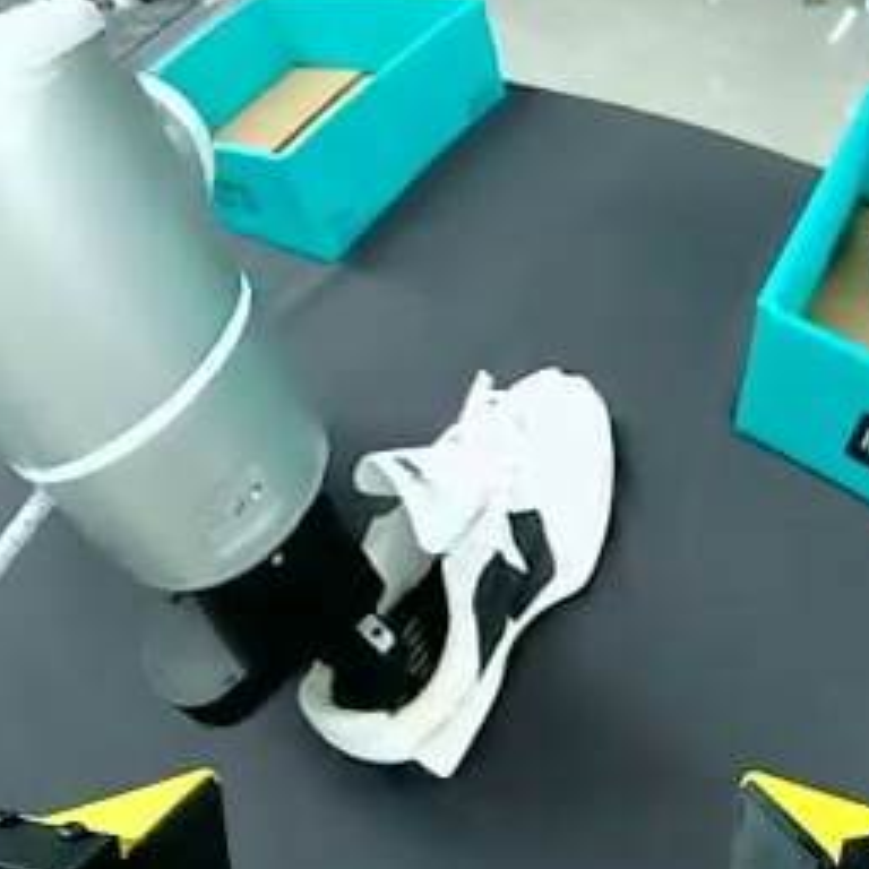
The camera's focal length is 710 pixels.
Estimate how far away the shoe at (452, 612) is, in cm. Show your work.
Real span ≈ 24.7 cm
Edge pixels: (414, 760), (511, 389)
Apparent span = √((511 − 414)² + (760 − 389)²) = 383 px
Depth = focal length × real span ÷ apparent span = 710 × 24.7 ÷ 383 = 45.8 cm
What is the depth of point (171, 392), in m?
0.184
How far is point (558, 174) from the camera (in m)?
0.632
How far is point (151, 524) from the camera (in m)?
0.207
